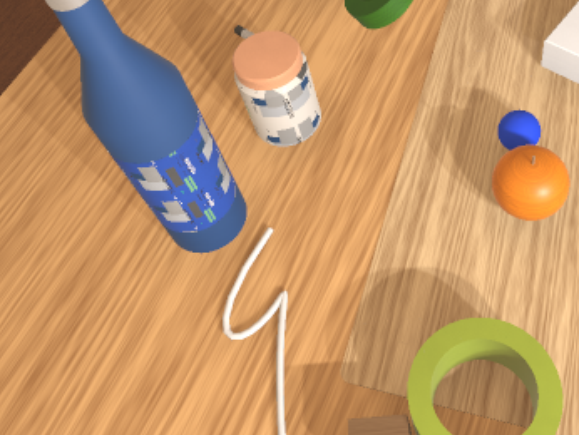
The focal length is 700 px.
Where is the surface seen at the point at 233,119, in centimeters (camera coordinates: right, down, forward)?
(-5.9, -10.3, 73.4)

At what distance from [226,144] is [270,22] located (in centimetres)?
17.4

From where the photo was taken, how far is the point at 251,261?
2.104 feet

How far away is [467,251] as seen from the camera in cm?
60.4

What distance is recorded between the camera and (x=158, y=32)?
82.3cm

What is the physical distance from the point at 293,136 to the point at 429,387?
0.284 m

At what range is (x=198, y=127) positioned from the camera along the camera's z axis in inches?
21.54

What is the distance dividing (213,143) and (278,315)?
0.158 metres

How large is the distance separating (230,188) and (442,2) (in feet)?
1.115

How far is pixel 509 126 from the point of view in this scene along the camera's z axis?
0.615 meters

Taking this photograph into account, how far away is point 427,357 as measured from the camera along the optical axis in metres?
0.519

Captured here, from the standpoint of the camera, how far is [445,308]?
0.584 meters

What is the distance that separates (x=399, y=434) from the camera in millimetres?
504

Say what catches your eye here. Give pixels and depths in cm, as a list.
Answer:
- jar (276, 87): 62.4 cm
- ball (519, 129): 61.0 cm

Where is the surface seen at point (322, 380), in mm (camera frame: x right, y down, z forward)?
(27, 131, 579)
